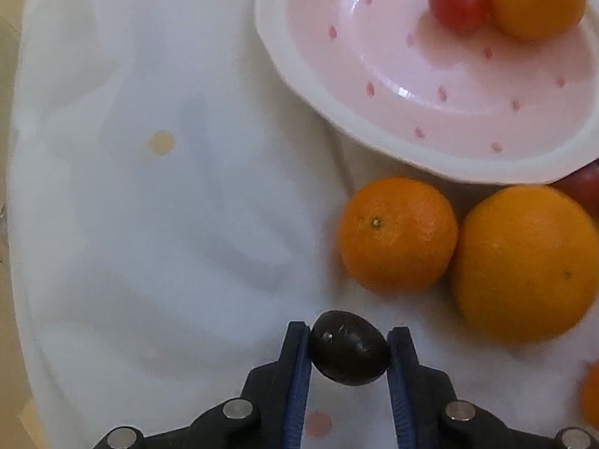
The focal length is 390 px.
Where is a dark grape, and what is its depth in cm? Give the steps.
Position in the image: (349, 356)
Opposite edges: (312, 326), (383, 373)
Apparent size = √((383 - 312)² + (373 - 326)²) = 85 px
Actual size ≈ 2.5 cm
Distance = focal length × actual size / apparent size = 390 × 2.5 / 85 = 11.5 cm
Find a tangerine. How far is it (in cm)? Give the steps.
Position in the image: (398, 234)
Opposite edges: (371, 290), (421, 181)
Apparent size = √((421 - 371)² + (290 - 181)²) = 120 px
Actual size ≈ 4.3 cm
Distance = focal length × actual size / apparent size = 390 × 4.3 / 120 = 14.0 cm
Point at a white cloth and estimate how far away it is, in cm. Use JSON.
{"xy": [145, 238], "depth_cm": 13.4}
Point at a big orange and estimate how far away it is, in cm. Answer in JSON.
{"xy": [528, 263], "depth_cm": 11.8}
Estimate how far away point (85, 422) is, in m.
0.12
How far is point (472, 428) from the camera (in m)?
0.07
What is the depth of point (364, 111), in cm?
16.0
